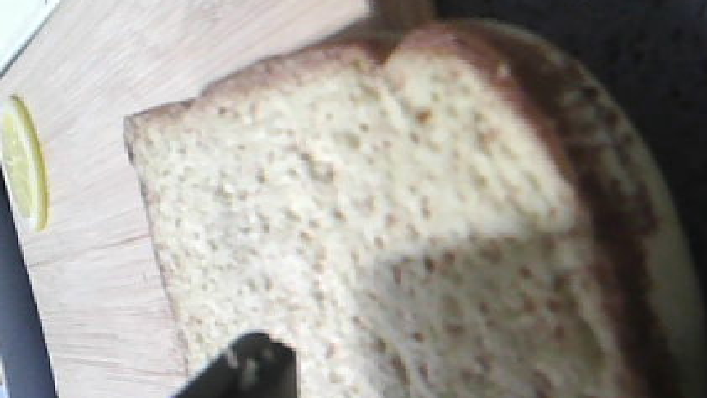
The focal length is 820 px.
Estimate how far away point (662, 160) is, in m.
0.130
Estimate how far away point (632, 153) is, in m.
0.101
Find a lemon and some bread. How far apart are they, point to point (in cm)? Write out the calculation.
Lemon: at (19, 146), depth ~ 34.7 cm
Bread: at (434, 207), depth ~ 12.1 cm
Offset across the image ~ 18.5 cm
Depth offset = 34.7 - 12.1 = 22.6 cm
Straight-line distance = sqrt(offset across the image**2 + depth offset**2) = sqrt(18.5**2 + 22.6**2) = 29.2 cm
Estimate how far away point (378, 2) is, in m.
0.152
